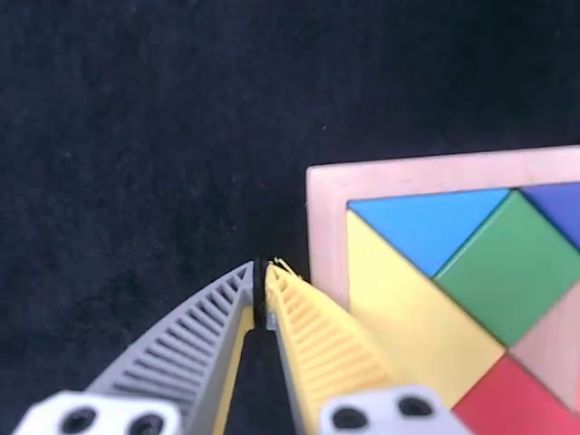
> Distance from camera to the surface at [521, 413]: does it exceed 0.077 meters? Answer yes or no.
yes
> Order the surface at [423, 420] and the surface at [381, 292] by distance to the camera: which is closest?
surface at [423, 420]
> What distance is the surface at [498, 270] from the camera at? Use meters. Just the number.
0.125
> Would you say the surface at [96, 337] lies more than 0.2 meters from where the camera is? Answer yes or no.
no
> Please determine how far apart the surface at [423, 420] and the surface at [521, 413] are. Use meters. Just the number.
0.086
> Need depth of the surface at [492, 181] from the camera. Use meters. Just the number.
0.122
